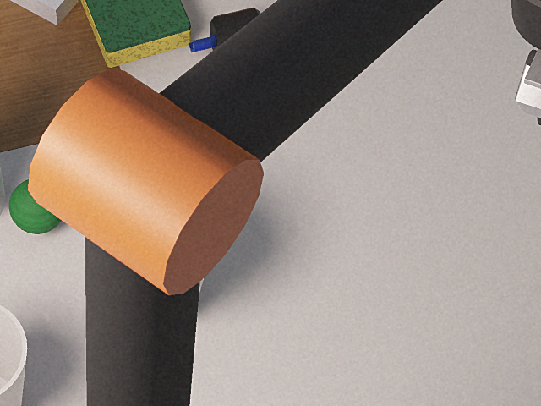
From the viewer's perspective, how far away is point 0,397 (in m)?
1.179

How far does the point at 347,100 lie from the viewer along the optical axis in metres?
1.398

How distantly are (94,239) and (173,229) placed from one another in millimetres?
46

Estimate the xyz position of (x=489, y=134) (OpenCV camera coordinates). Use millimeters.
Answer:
(162, -51, 1385)

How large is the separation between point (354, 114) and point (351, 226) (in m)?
0.097

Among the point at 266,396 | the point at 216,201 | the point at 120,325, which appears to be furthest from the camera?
the point at 266,396

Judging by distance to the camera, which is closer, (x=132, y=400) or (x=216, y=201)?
(x=216, y=201)

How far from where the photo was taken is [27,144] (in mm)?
1370

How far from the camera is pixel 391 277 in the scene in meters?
1.320

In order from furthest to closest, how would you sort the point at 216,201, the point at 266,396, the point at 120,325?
the point at 266,396 → the point at 120,325 → the point at 216,201

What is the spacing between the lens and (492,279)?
1.321m

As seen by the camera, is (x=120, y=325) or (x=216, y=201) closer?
(x=216, y=201)

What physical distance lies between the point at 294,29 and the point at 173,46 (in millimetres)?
631

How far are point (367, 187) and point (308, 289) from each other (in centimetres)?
9.6

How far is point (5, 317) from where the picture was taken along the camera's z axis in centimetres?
120.7

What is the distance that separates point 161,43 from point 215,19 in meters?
0.048

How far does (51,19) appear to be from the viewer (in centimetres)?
142.4

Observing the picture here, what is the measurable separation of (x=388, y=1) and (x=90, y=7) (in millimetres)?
606

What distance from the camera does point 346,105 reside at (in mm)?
1396

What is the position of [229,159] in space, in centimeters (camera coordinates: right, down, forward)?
(-1.6, -1.7, 70.8)

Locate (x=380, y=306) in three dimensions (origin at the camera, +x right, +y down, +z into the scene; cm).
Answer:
(7.7, 7.3, 130.8)

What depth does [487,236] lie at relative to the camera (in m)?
1.339

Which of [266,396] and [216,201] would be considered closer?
[216,201]
